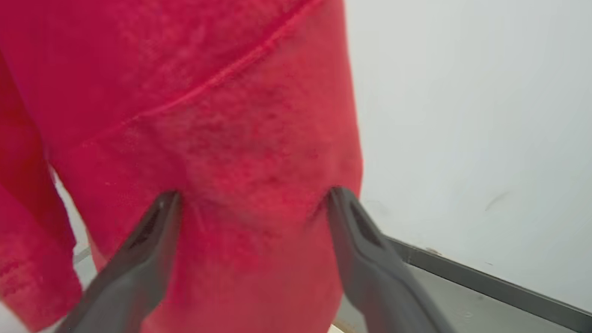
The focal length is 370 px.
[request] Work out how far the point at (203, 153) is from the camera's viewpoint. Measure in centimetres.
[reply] 9.4 cm
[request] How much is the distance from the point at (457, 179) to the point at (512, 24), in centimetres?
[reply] 19.6 cm
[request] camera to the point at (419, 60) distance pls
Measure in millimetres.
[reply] 490 mm
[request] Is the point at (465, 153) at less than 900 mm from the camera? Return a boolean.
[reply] True
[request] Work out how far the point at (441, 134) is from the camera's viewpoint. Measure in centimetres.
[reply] 51.6 cm
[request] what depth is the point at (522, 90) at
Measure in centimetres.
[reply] 45.8 cm
